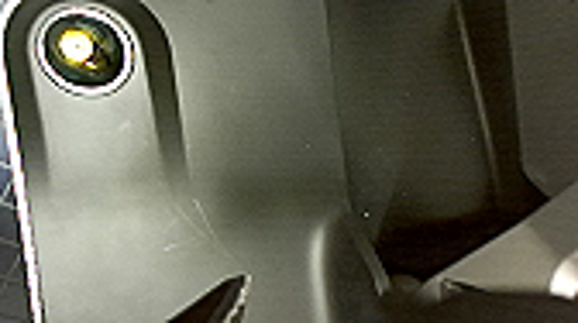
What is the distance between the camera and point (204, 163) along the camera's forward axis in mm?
226

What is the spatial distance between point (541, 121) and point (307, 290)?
0.294 m

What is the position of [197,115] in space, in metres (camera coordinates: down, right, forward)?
(-0.040, -0.063, 0.225)

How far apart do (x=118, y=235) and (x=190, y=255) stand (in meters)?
0.051

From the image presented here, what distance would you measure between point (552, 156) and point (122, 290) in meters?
0.415

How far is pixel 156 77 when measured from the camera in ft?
0.703

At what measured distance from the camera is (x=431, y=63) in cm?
32.1

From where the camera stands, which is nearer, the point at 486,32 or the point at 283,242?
the point at 283,242

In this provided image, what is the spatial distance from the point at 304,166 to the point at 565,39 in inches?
12.50

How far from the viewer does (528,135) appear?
31.0 cm

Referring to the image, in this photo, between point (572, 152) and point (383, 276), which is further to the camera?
point (572, 152)

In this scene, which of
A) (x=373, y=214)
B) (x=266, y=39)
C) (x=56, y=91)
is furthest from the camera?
(x=373, y=214)

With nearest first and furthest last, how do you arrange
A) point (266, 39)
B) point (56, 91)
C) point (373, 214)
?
1. point (56, 91)
2. point (266, 39)
3. point (373, 214)

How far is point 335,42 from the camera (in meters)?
0.300

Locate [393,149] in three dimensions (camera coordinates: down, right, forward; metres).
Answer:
(-0.020, 0.107, 0.301)

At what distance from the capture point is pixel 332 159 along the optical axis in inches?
9.91

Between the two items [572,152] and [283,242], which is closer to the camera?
[283,242]

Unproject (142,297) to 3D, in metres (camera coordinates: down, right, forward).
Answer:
(0.089, -0.099, 0.214)

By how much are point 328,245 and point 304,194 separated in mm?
45

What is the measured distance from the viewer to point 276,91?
0.793ft

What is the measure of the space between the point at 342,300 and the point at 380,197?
10.4cm

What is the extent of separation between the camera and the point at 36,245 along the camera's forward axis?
0.196 m

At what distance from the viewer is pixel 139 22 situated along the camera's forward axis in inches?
8.32
